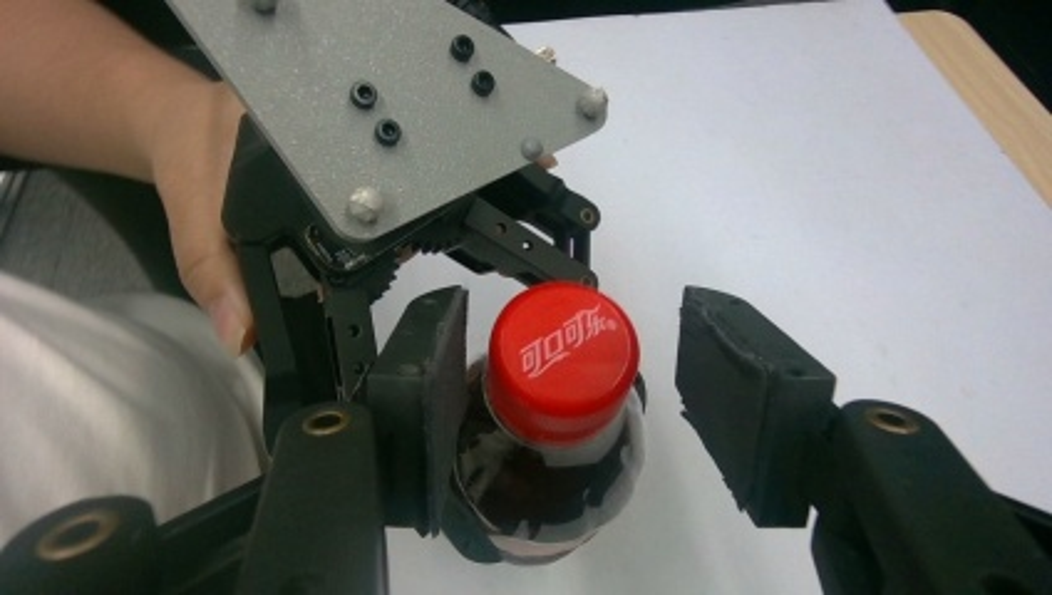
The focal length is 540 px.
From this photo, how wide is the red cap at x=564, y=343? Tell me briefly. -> That'd be about 2.7 cm.
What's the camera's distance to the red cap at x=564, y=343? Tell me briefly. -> The depth is 10.5 cm.
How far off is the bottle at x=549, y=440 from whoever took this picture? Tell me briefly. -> Depth: 10.7 cm.
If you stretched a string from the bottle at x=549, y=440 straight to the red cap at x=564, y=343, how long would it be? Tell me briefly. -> 2.0 cm
